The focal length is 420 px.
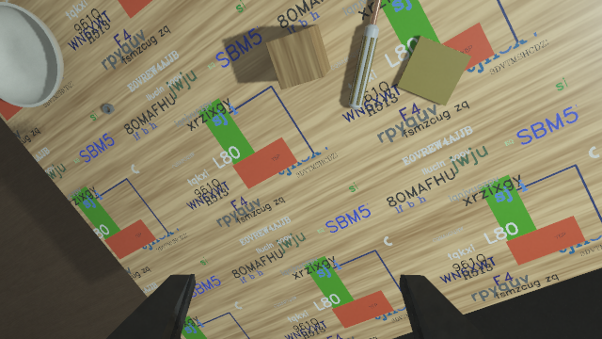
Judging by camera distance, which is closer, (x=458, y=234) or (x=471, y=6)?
(x=471, y=6)

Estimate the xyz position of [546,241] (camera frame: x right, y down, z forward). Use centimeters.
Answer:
(23.8, 7.0, 40.5)

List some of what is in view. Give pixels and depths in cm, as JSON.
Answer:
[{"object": "bowl", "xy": [27, 58], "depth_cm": 43.1}, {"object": "tile", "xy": [434, 71], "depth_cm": 36.2}, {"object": "nut", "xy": [106, 110], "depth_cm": 43.8}, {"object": "block", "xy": [298, 57], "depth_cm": 33.6}, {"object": "screwdriver", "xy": [365, 60], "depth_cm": 36.2}]

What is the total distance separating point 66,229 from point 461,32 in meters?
1.373

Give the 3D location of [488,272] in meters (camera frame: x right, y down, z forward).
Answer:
(0.192, 0.105, 0.429)

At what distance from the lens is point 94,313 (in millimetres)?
1468

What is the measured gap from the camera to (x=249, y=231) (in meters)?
0.464

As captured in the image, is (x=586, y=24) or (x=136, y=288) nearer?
(x=586, y=24)

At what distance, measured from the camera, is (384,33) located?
36.3cm

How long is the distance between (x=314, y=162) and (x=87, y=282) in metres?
1.302

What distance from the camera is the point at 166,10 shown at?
1.282ft

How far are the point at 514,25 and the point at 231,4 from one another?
242 mm

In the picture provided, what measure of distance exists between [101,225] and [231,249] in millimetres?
163

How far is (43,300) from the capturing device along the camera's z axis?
4.896ft

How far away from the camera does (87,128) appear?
454 mm

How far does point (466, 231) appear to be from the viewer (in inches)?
16.40

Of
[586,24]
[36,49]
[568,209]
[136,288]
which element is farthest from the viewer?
[136,288]

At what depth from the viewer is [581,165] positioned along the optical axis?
1.224ft
